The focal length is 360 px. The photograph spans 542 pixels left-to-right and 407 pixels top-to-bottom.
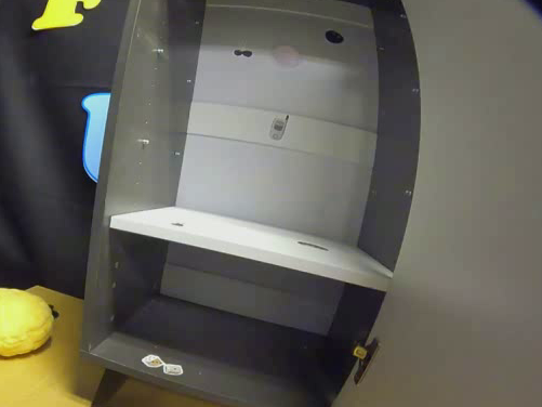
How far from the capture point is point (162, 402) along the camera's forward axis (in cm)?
44.5

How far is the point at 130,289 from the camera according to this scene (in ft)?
1.465

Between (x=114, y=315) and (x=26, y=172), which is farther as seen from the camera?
(x=26, y=172)

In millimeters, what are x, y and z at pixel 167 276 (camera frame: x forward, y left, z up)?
(597, 187, -151)

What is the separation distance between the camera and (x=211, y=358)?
16.91 inches

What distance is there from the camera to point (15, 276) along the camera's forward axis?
711 mm

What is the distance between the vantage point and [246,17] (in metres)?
0.620

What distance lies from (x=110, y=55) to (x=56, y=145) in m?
0.299

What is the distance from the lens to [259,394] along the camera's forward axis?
376 millimetres

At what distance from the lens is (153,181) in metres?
0.461

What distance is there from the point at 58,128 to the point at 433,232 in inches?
32.25

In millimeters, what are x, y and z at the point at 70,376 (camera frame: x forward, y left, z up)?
(434, 316, -325)

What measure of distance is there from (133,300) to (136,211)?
169 mm

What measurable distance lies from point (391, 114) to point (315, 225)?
9.89 inches

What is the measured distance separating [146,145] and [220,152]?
187 mm

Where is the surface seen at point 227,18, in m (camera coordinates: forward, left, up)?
(0.619, 0.042, 0.427)

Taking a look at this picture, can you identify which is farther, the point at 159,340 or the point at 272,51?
the point at 272,51

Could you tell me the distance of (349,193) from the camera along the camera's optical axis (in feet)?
1.949

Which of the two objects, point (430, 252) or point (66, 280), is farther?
point (66, 280)

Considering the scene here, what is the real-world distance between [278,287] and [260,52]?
1.605 feet

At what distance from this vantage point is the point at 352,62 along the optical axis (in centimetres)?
61.3

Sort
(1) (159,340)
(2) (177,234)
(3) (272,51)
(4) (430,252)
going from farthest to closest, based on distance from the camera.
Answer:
1. (3) (272,51)
2. (1) (159,340)
3. (2) (177,234)
4. (4) (430,252)

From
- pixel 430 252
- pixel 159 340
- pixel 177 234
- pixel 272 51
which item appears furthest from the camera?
pixel 272 51
